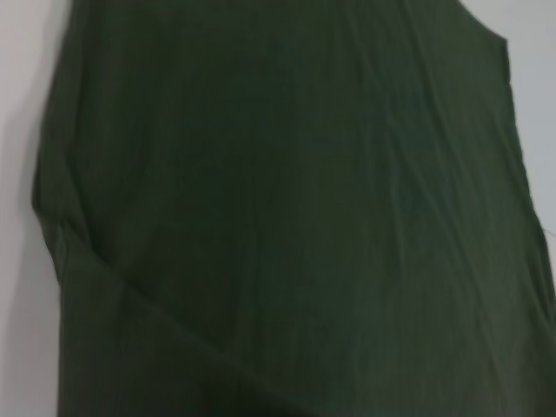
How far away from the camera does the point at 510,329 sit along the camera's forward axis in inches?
17.07

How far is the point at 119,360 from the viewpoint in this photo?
21.7 centimetres

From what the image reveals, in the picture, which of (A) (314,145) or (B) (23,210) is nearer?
(B) (23,210)

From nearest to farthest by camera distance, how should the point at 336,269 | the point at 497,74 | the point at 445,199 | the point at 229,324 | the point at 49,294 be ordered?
the point at 49,294 → the point at 229,324 → the point at 336,269 → the point at 445,199 → the point at 497,74

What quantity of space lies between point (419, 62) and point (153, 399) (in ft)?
1.264

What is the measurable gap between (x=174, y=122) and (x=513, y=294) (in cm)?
33.6

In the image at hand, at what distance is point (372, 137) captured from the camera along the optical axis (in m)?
0.395

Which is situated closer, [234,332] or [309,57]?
[234,332]

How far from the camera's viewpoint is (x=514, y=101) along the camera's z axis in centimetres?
61.6

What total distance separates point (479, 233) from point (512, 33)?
36.3 cm

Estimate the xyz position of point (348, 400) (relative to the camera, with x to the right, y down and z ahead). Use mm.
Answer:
(42, 105, 296)

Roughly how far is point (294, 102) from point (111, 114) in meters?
0.134

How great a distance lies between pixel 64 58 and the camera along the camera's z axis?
0.806 ft

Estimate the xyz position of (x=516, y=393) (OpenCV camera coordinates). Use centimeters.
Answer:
(18.6, 14.0, 40.8)

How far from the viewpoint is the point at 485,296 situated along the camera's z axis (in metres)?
0.427

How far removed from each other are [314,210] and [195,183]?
87 mm

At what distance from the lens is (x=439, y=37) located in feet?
1.741

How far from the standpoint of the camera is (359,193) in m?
0.362

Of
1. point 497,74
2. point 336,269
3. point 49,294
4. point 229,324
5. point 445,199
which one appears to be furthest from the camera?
point 497,74

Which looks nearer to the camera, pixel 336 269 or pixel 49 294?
pixel 49 294

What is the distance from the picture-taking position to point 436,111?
0.476 metres

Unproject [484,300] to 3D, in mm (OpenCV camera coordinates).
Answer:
(168, 71, 424)
